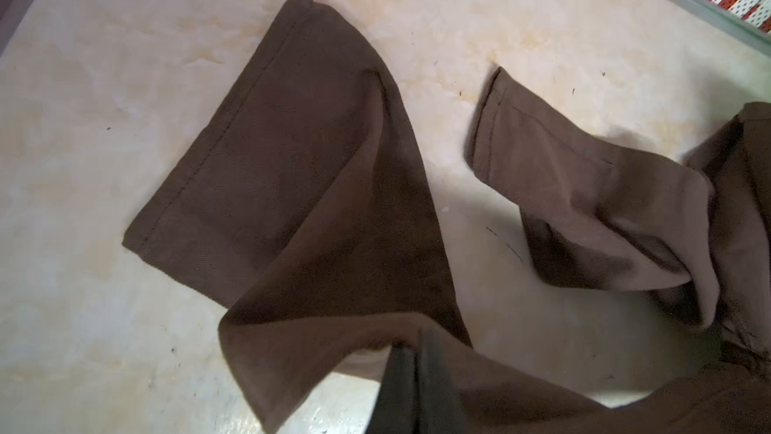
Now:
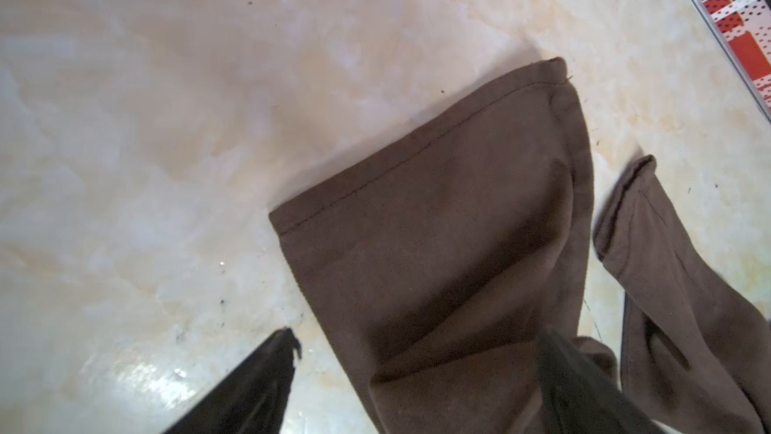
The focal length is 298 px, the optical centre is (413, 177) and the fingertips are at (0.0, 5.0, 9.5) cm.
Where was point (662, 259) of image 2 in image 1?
[527, 154]
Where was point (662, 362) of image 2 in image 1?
[558, 237]
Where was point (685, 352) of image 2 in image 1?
[552, 224]
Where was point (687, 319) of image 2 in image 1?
[551, 195]
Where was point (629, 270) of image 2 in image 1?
[492, 175]
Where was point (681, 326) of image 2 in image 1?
[543, 204]
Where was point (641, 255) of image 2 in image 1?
[502, 159]
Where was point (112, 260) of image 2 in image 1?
[82, 352]
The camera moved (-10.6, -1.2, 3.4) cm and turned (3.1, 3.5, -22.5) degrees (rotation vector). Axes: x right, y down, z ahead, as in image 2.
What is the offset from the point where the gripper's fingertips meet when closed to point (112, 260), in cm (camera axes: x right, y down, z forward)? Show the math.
Match in image 1: (82, 352)
Lens distortion: small
Without the rotation = (82, 352) rotated by (-3.1, -3.5, 22.5) degrees = (-21, 228)
Parallax in x = -21 - 112 = -133 px
Pixels from centre = -21 - 413 = -434 px
Depth = (focal length * move right - pixels from centre * move ahead) / parallax = (298 * (-10.6) - (-434) * 3.4) / (-133) = (-3158.8 - (-1475.6)) / (-133) = -1683.2 / (-133) = 12.7 cm
Right of the camera ≈ -12.9 cm
Down from the camera ≈ 3.3 cm
Offset = (right, down, depth) - fingertips = (-12.9, 3.3, 12.7) - (0.0, 5.0, 9.5) = (-12.9, -1.7, 3.2) cm
If I closed now, would that point be between the fingertips? no
